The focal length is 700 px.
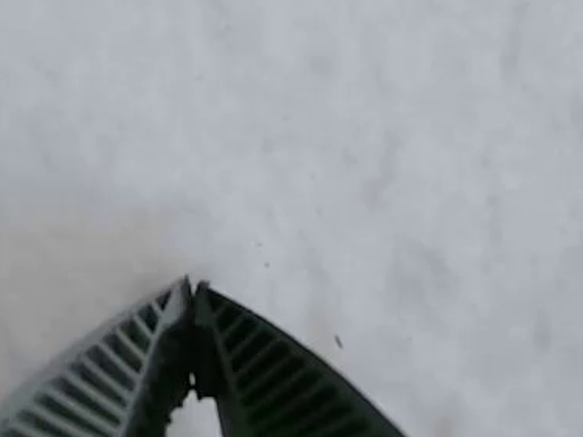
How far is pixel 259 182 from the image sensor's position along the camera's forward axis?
0.439 ft

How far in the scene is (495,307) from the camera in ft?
0.452

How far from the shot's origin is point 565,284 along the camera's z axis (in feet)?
0.453

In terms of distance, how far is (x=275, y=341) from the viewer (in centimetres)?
10.8

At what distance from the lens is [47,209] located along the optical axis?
0.433 ft

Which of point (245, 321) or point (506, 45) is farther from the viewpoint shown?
point (506, 45)

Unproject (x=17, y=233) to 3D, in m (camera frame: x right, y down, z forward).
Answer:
(-0.053, 0.003, 0.132)

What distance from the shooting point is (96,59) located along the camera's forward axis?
5.13 inches

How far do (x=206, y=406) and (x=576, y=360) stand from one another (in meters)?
0.070

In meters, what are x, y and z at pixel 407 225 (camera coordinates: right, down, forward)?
(0.022, 0.001, 0.136)

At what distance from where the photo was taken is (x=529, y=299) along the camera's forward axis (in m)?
0.138

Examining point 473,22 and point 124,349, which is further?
point 473,22

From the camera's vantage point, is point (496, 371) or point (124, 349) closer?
point (124, 349)

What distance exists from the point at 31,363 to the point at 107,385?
0.044 m

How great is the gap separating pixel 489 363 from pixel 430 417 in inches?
0.60

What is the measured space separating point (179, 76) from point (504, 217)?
0.067 m

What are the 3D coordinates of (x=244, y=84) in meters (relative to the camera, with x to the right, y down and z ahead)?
(-0.009, -0.026, 0.132)

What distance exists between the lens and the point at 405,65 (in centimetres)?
13.3

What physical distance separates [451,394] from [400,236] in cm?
3.2

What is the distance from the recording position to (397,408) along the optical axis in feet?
0.454

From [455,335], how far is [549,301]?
0.019 metres
